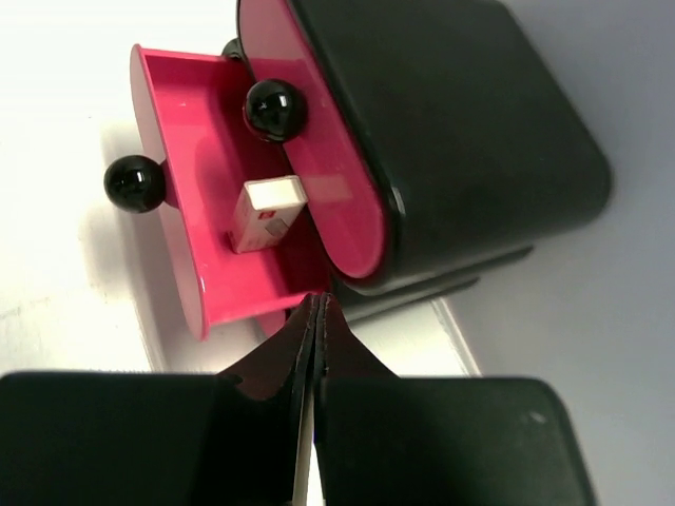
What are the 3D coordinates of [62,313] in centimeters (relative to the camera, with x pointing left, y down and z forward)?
(17.4, 3.4, 25.8)

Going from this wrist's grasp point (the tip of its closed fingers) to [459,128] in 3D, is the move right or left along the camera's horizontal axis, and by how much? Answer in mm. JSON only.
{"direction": "right", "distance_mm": 67}

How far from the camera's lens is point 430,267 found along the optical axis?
0.196 m

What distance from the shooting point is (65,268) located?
10.63 inches

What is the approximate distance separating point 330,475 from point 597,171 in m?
0.289

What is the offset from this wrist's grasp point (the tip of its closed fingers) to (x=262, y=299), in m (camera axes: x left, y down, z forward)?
(0.037, 0.007, 0.089)

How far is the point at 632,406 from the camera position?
11.50 inches

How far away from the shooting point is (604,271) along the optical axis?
29.2 cm

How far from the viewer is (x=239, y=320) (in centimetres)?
30.7

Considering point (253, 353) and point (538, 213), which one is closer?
point (253, 353)

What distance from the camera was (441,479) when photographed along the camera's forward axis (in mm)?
29

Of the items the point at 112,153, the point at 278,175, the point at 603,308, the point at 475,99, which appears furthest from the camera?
the point at 112,153

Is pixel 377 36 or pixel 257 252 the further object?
pixel 257 252

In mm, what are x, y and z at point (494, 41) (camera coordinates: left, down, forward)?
(-102, -143, 268)

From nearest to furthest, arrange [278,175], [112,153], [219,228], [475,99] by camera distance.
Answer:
[475,99] < [219,228] < [278,175] < [112,153]

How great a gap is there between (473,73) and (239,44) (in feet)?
0.453

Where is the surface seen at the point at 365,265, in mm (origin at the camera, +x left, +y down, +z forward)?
(-12, 3, 186)

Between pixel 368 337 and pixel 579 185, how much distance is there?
0.194 meters

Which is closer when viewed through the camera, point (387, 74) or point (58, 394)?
point (58, 394)

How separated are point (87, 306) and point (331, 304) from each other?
0.684 ft

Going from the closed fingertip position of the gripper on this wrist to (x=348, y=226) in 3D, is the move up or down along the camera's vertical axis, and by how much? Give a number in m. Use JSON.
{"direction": "up", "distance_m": 0.032}

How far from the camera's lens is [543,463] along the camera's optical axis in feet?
0.097

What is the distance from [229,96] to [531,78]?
0.201m

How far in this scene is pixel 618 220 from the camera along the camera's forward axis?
0.279 meters

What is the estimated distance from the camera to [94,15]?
1.195 feet

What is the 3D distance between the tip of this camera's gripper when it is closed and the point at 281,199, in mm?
78

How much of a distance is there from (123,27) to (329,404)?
1.482 feet
